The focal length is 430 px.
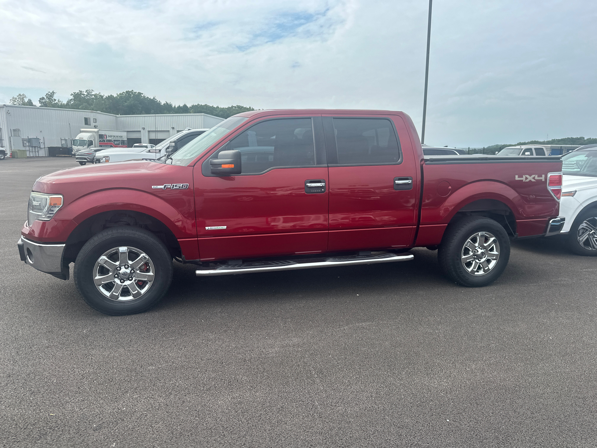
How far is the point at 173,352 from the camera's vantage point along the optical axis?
3557mm

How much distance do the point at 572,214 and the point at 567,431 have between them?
5199 mm

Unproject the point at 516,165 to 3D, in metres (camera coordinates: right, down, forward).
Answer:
(2.64, -0.70, 5.21)

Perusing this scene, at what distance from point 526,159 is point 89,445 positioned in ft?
17.3

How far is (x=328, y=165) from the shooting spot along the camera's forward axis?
185 inches

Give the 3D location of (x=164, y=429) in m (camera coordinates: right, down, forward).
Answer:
(-0.80, 1.23, 2.58)

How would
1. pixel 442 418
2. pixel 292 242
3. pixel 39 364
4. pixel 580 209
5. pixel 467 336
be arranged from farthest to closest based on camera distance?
pixel 580 209
pixel 292 242
pixel 467 336
pixel 39 364
pixel 442 418

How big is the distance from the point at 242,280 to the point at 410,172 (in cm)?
244

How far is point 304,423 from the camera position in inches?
104

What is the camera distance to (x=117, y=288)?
425cm

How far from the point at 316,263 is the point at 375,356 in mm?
1398

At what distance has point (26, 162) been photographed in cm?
4069

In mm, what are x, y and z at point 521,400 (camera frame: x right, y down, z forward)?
(1504, 1191, 2906)

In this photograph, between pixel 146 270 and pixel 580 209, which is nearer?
pixel 146 270

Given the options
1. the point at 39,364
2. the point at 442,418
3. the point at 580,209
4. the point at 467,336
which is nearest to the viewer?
the point at 442,418

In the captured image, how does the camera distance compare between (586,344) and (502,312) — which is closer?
(586,344)

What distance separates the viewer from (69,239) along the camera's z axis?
420 centimetres

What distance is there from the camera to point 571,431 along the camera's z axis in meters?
2.57

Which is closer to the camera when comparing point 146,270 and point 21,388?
point 21,388

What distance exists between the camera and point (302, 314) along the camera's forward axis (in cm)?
437

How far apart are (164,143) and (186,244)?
816cm

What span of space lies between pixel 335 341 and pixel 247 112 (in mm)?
2748

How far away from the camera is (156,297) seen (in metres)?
4.36
